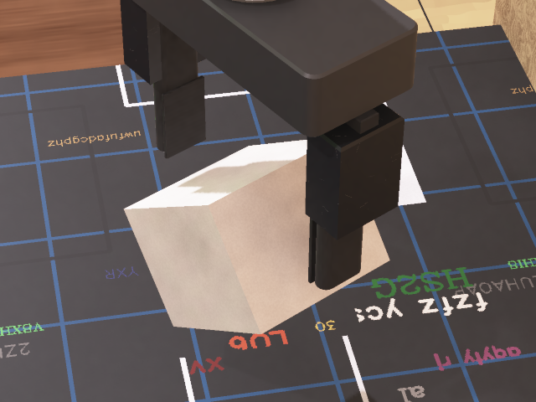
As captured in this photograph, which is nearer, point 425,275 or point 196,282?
point 196,282

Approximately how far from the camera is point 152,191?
2.746 feet

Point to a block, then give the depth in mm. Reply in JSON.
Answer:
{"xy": [237, 242], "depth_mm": 648}

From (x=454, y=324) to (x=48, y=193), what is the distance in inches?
8.46

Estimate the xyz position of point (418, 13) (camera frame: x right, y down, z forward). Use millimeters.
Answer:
(225, -280, 2493)

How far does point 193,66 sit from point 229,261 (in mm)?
91

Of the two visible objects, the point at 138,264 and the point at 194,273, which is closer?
the point at 194,273

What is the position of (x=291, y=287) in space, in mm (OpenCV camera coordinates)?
(9, 34, 660)

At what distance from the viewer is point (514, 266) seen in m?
0.801

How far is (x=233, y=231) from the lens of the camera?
0.647 meters

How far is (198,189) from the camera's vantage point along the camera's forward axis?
2.237ft

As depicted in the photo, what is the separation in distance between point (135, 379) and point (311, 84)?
0.748 feet

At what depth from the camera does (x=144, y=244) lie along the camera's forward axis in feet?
2.314

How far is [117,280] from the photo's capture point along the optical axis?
0.789 meters

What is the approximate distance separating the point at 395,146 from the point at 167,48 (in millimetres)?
119

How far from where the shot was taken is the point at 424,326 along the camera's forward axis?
0.770 metres

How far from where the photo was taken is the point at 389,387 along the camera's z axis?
0.742m

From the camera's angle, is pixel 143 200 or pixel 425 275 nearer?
pixel 143 200
